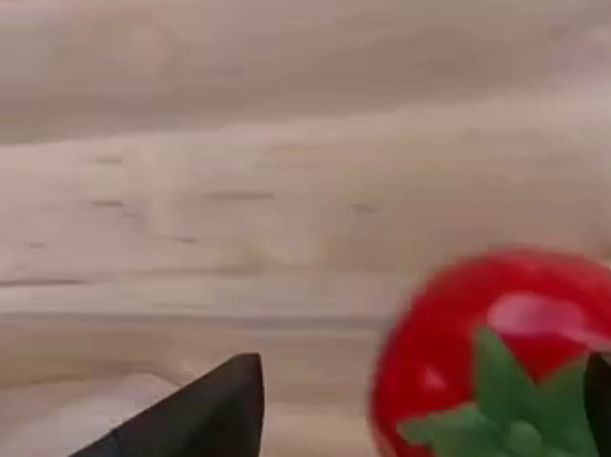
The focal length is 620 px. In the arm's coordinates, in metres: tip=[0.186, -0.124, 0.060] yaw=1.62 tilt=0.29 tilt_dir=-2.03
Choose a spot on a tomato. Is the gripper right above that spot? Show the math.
Tomato: at (520, 404)
Going straight down, the gripper lands at: (455, 339)
Offset right in the picture ≈ 0.014 m
Offset up in the picture ≈ -0.013 m
Picture right, in the arm's axes = (cos(yaw), sin(yaw)) = (cos(1.62), sin(1.62)) = (-0.049, 0.999)
Picture up, in the arm's axes = (-sin(yaw), cos(yaw)) = (-0.999, -0.049)
Move = offset right × picture right + offset up × picture up = 0.014 × (-0.049, 0.999) + (-0.013) × (-0.999, -0.049) = (0.012, 0.015) m
New position = tip + move = (0.186, -0.124) + (0.012, 0.015) = (0.198, -0.109) m
Distance to move = √(0.012² + 0.015²) = 0.019 m
Lined up (within 0.02 m)? 0.019 < 0.02, so yes
